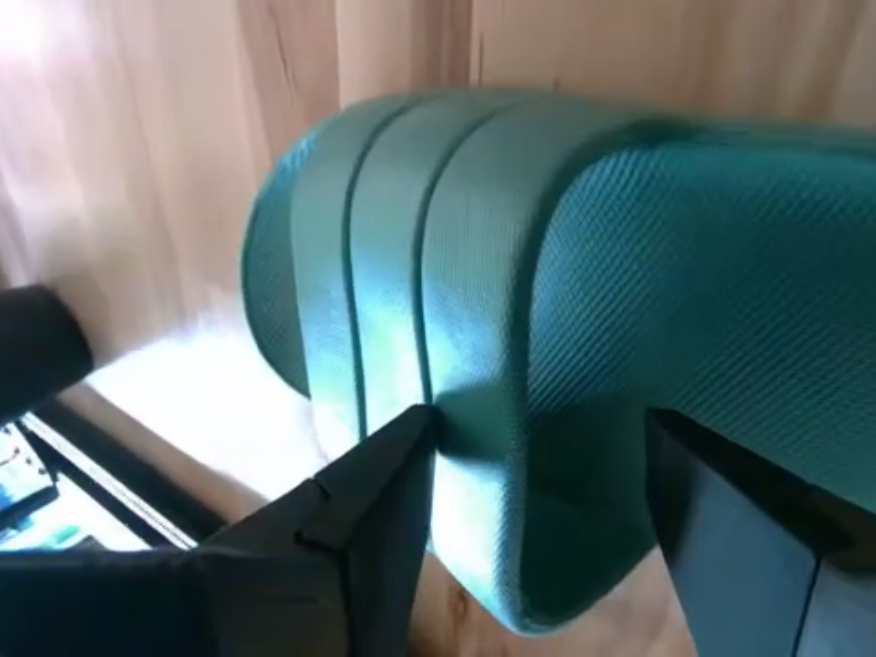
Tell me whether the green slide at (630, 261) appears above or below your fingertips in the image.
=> Above
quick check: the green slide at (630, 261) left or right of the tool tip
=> Right
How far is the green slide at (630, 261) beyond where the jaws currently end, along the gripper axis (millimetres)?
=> About 19 millimetres
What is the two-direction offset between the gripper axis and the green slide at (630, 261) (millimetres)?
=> Right 17 millimetres, up 29 millimetres
